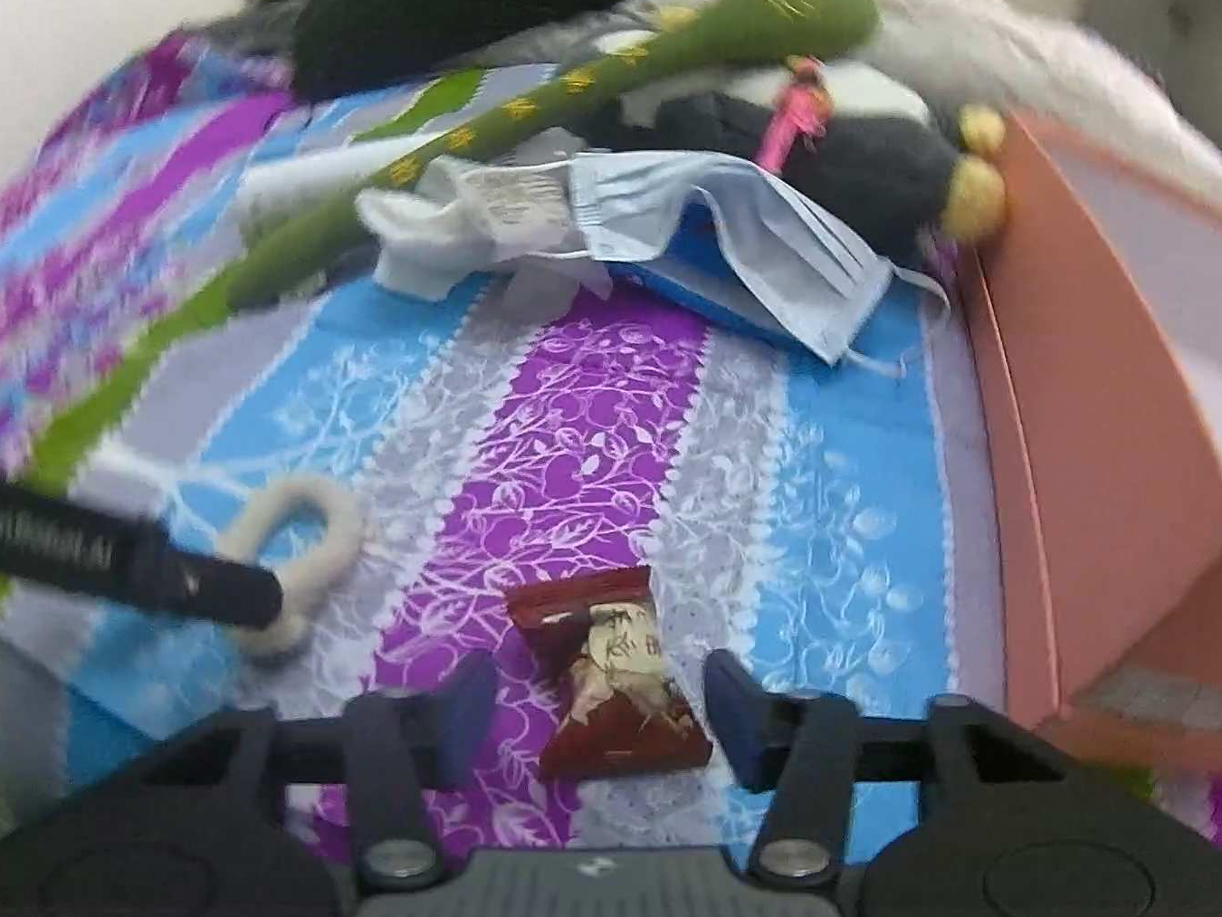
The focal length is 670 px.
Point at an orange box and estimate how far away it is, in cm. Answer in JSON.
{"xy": [1139, 334], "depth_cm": 15.5}
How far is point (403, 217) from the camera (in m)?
0.28
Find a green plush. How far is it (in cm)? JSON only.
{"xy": [777, 11], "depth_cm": 31.5}
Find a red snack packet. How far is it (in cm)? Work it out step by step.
Pixel: (590, 628)
Edge pixels: (589, 575), (629, 773)
Apparent size = √((629 - 589)² + (773 - 575)²) = 202 px
Physical size ≈ 4.6 cm
Distance = focal length · physical size / apparent size = 670 · 4.6 / 202 = 15.3 cm
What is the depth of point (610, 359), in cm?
29.8
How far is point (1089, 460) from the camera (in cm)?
18.0
